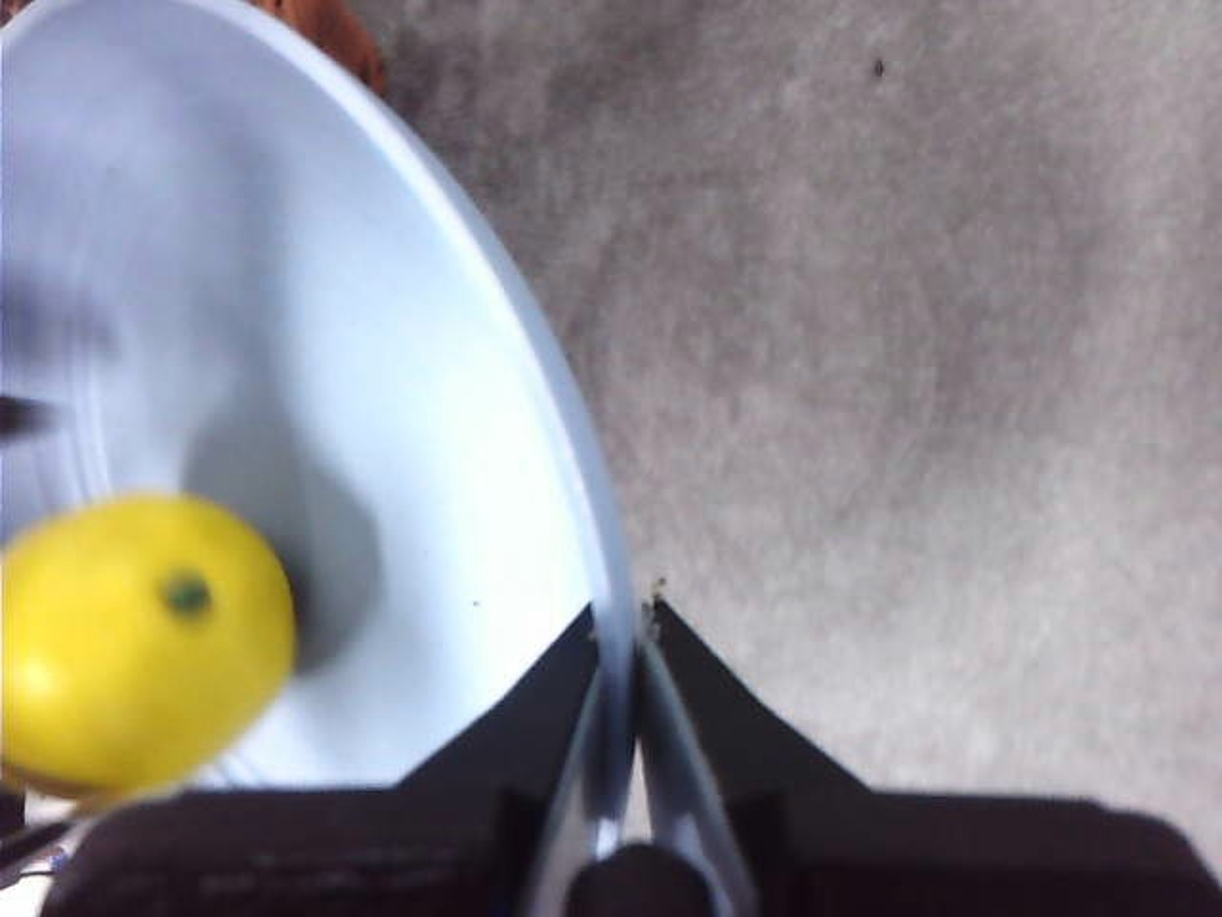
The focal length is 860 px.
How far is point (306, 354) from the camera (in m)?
0.173
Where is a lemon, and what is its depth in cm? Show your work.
Position in the image: (146, 600)
Edge pixels: (146, 788), (149, 494)
Size in the image = sqrt((149 - 146)^2 + (788 - 494)^2) = 294 px
Real size: about 5.9 cm
Depth = focal length * real size / size in the image = 860 * 5.9 / 294 = 17.3 cm
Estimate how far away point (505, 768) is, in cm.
8.2
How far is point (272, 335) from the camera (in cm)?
17.7
